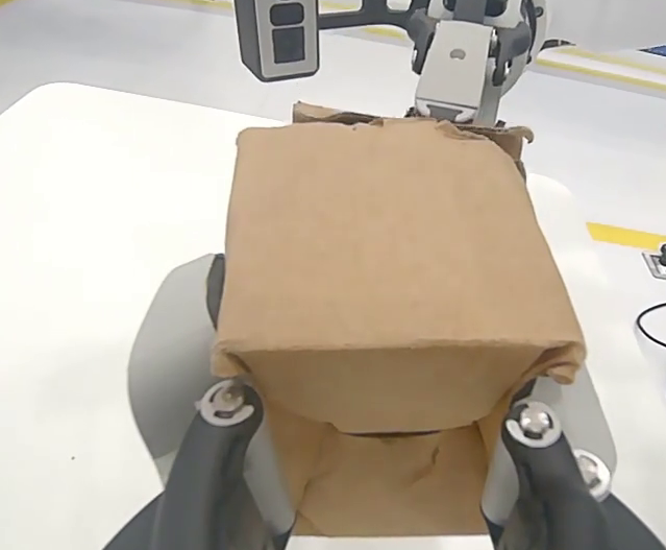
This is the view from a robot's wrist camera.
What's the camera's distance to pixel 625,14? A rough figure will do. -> 29 cm
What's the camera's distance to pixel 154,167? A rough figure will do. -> 48 cm
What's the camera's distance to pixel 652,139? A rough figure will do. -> 219 cm
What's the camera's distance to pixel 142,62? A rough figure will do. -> 215 cm
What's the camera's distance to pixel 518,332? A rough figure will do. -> 9 cm
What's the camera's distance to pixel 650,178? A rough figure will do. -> 190 cm
